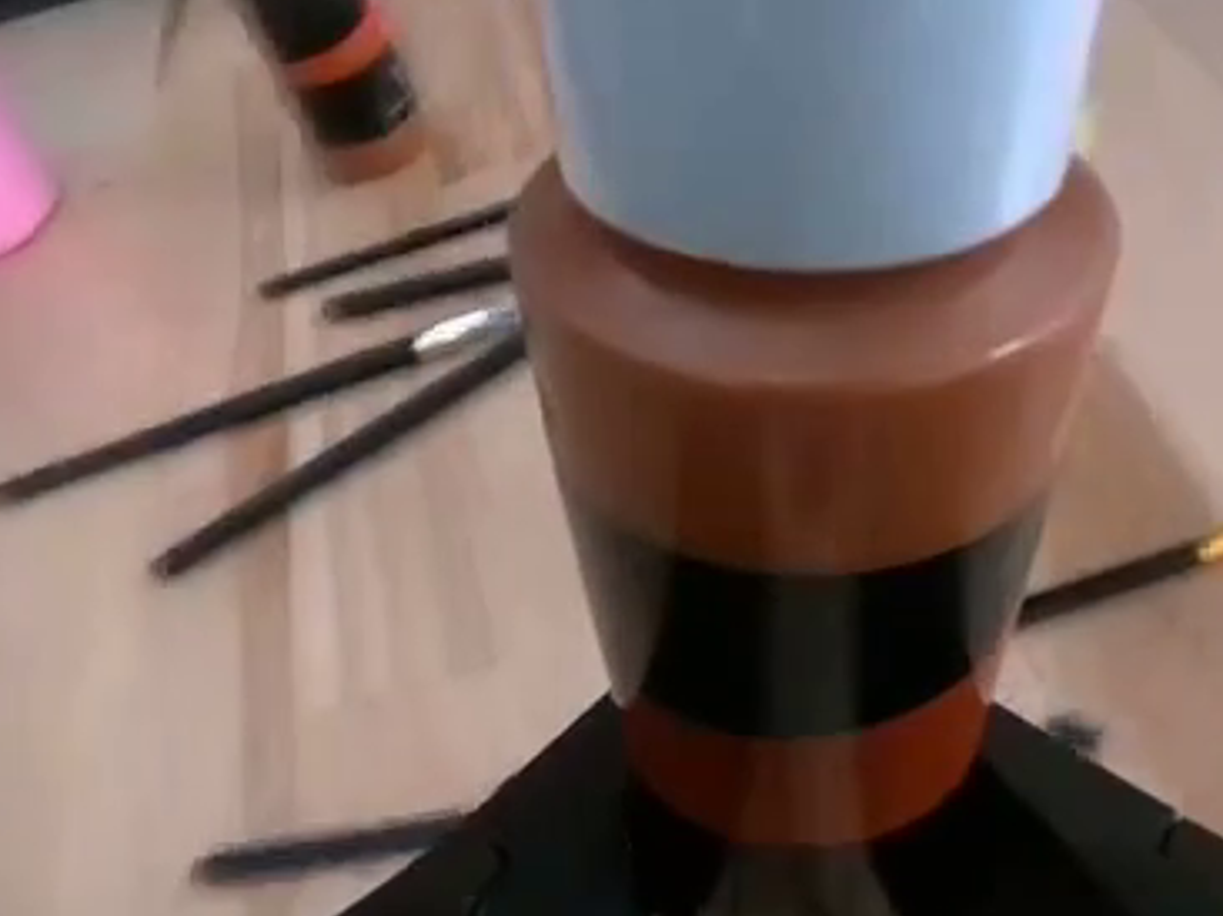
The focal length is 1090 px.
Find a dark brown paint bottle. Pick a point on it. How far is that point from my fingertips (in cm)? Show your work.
Where the fingertips would meet: at (802, 718), depth ≈ 10.9 cm
Dark brown paint bottle: at (803, 369), depth ≈ 4.9 cm
Forward = object depth - fingertip depth = 4.9 - 10.9 = -6.0 cm
Right of the fingertips ≈ -0.6 cm
Down from the fingertips ≈ -2.6 cm
Total distance = sqrt(forward^2 + right^2 + down^2) = sqrt((-6.0)^2 + (-0.6)^2 + (-2.6)^2) = 6.6 cm
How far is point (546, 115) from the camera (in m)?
0.31
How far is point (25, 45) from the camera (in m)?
0.39
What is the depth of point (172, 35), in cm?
37.6
